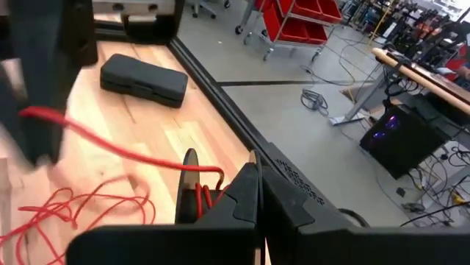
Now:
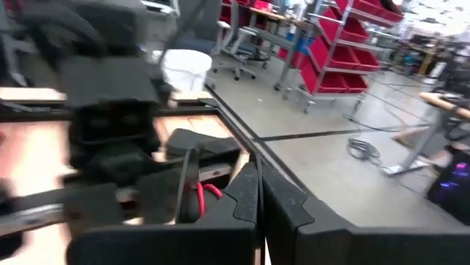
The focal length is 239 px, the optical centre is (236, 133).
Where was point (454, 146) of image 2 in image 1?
[390, 101]
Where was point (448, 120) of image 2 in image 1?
[390, 76]
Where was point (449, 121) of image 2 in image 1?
[391, 78]
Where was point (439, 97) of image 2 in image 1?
[387, 53]
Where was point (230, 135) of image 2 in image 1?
[180, 68]
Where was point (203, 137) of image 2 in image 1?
[147, 66]
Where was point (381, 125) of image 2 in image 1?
[333, 78]
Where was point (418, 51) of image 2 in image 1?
[377, 9]
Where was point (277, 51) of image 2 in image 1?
out of view
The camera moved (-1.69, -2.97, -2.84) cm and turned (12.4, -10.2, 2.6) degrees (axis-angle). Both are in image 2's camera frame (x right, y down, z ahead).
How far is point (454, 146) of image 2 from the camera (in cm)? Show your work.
In image 1: (390, 101)
Lens distortion: small
Corrected for the turn = (390, 101) rotated by (-12.4, 10.2, -2.6) degrees = (456, 143)
Parallax in y = 143 - 146 = -3 px, too small to triangulate
Estimated depth ~ 195.4 cm
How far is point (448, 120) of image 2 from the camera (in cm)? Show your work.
In image 1: (390, 76)
Lens distortion: small
Corrected for the turn = (390, 76) rotated by (-12.4, 10.2, -2.6) degrees = (450, 116)
Parallax in y = 116 - 120 = -4 px, too small to triangulate
Estimated depth ~ 193.0 cm
